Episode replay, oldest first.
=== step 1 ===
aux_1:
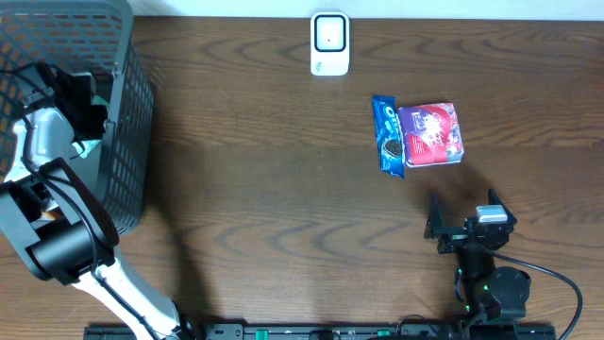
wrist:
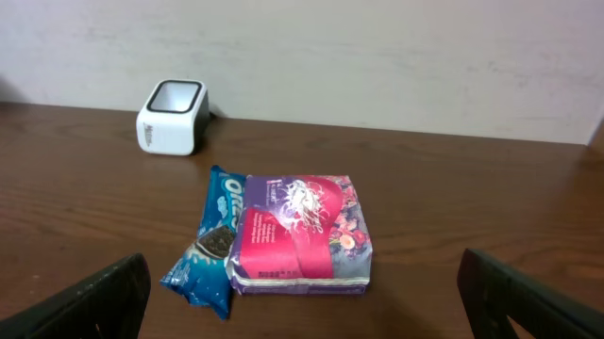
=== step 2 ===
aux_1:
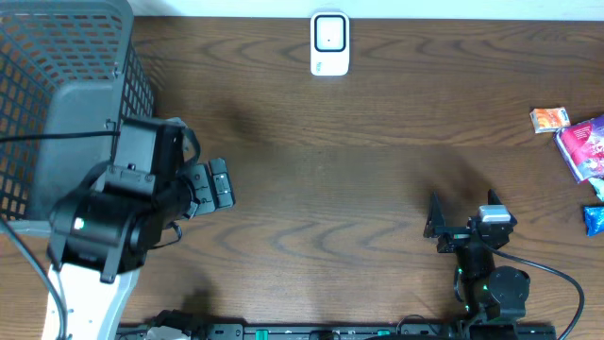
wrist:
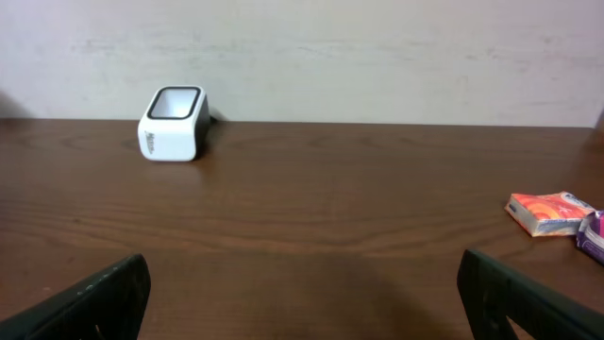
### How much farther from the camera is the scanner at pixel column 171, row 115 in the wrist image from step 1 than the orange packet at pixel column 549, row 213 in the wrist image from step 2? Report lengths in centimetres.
11.8 centimetres.

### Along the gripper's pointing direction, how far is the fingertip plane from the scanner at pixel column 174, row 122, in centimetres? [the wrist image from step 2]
35.8 centimetres.

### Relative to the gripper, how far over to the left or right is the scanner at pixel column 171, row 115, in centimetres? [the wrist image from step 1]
19.0 centimetres to the left.

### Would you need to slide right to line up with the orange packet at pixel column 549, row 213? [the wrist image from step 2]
Yes.

